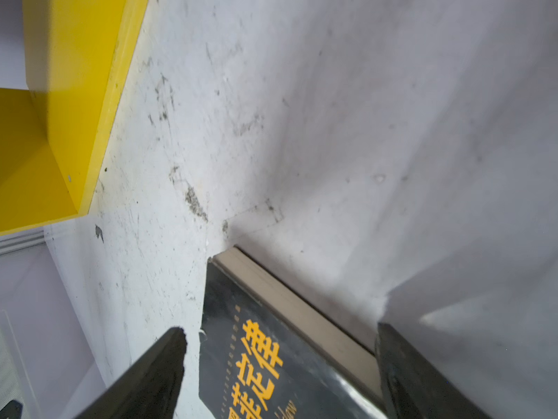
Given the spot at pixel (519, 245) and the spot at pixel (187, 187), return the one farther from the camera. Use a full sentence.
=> Of the spot at pixel (519, 245) and the spot at pixel (187, 187), the more remote from the camera is the spot at pixel (187, 187).
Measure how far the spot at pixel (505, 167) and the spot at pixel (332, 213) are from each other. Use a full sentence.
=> The real-world distance between the spot at pixel (505, 167) and the spot at pixel (332, 213) is approximately 5.5 cm.
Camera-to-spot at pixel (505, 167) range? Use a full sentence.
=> The depth of the spot at pixel (505, 167) is 6.5 cm.
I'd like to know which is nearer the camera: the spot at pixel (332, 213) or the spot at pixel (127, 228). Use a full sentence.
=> For the spot at pixel (332, 213) versus the spot at pixel (127, 228), closer to the camera is the spot at pixel (332, 213).
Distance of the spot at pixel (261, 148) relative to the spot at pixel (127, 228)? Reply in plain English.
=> Straight-line distance, the spot at pixel (127, 228) to the spot at pixel (261, 148): 22.0 cm.
